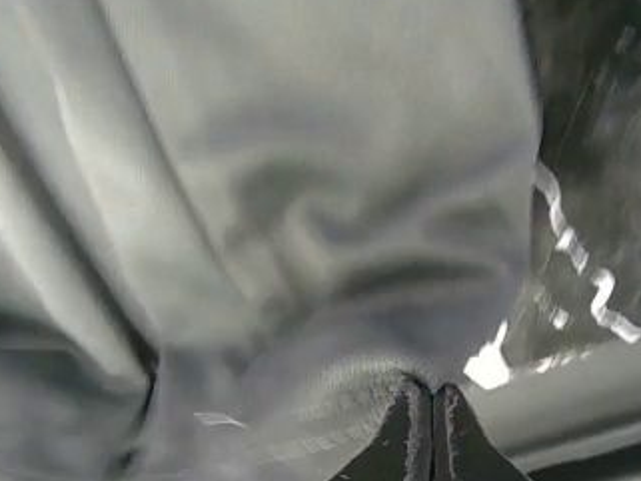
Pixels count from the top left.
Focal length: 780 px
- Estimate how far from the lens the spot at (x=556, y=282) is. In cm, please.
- 18.3 centimetres.
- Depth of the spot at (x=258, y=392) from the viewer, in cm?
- 19.4 centimetres.
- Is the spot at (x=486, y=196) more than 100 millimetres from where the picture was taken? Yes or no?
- Yes.
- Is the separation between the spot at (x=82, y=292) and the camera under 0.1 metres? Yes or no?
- No.
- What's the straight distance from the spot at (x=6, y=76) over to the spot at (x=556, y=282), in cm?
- 13.7 centimetres.
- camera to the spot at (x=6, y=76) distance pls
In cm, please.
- 19.6 centimetres.
